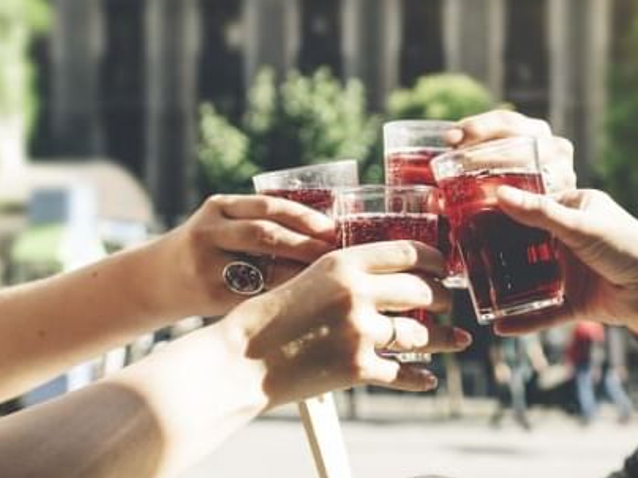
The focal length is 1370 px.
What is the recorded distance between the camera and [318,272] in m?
1.28

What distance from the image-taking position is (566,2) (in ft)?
120

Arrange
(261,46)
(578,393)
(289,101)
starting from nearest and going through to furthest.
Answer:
(578,393), (289,101), (261,46)

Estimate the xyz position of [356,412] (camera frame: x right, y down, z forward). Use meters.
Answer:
(0.48, 2.23, 17.51)

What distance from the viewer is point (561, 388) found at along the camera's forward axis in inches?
672

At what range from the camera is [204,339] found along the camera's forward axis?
1213 millimetres

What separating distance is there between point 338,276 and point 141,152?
38.2m

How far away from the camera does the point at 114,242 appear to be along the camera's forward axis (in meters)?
24.0

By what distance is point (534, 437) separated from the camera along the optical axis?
1466 centimetres

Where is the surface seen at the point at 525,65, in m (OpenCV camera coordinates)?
(5.56, -4.69, 36.85)

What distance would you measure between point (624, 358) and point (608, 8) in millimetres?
11172

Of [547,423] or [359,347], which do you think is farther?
[547,423]

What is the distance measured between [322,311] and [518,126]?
58cm

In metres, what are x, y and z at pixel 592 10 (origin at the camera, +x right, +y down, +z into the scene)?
(7.34, -6.14, 36.48)

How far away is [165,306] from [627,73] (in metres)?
30.8

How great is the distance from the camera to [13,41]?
19.9m

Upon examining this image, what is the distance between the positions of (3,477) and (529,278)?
0.69 metres

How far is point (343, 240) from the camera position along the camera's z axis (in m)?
1.56

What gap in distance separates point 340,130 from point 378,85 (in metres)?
6.86

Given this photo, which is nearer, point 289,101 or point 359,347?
point 359,347

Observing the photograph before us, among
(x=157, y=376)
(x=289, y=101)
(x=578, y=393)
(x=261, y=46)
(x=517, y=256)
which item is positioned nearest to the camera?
(x=157, y=376)

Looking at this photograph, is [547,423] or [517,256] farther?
[547,423]

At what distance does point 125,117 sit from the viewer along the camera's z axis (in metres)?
39.2
